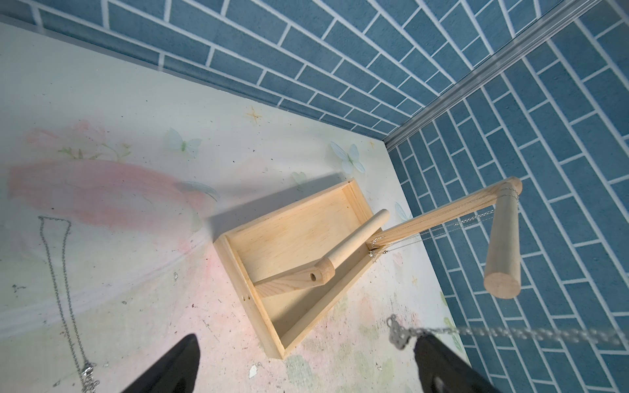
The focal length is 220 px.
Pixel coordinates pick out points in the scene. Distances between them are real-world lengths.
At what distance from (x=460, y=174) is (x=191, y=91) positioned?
2.123 ft

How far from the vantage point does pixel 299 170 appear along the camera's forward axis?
0.419m

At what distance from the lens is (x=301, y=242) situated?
0.361 meters

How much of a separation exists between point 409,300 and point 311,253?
0.276 metres

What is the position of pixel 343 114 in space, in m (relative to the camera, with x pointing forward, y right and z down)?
(0.559, 0.092, -0.229)

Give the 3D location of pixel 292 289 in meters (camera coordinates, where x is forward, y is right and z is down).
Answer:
(0.203, -0.014, 0.068)

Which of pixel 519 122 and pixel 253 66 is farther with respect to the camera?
pixel 519 122

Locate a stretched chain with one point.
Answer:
(511, 330)

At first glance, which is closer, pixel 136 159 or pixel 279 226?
pixel 136 159

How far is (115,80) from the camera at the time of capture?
0.914 feet

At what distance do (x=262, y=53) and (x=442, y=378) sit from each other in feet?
1.430

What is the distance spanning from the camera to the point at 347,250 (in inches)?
7.99

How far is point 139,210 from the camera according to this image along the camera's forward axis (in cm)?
24.6

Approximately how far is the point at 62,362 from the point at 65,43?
326 millimetres

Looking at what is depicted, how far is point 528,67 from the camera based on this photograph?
48.8 cm

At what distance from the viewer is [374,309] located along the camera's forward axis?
1.346ft

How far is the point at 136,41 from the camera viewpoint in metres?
0.296

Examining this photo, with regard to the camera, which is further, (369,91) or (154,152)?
(369,91)
